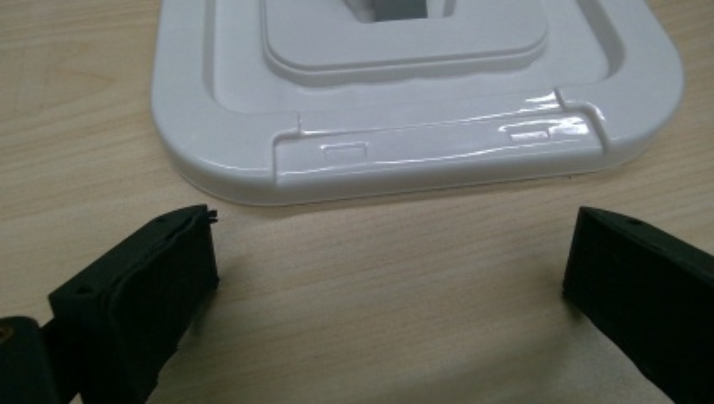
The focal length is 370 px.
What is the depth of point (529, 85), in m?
0.120
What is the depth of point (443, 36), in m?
0.122
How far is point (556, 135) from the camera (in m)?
0.105
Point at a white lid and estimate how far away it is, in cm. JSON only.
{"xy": [320, 105], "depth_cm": 11.6}
